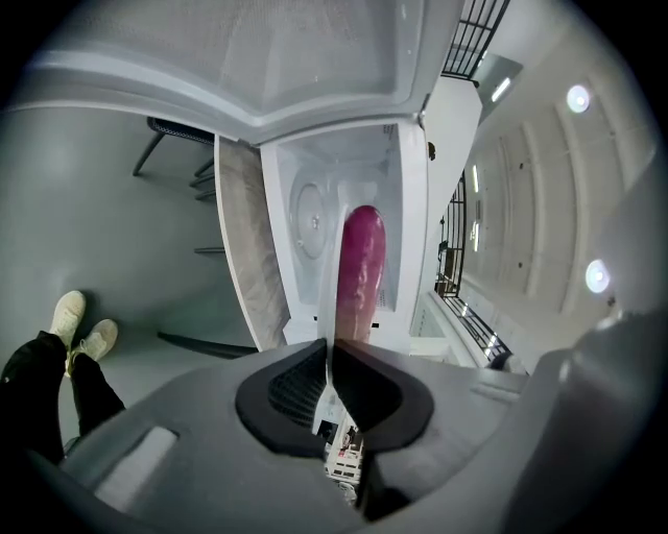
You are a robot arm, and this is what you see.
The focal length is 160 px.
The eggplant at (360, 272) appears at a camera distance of 12 centimeters.
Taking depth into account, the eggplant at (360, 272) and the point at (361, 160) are 38 centimeters apart.
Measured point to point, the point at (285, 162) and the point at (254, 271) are 18 centimeters apart.
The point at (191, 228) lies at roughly 67 centimeters from the camera.
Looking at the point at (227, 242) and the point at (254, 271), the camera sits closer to the point at (227, 242).
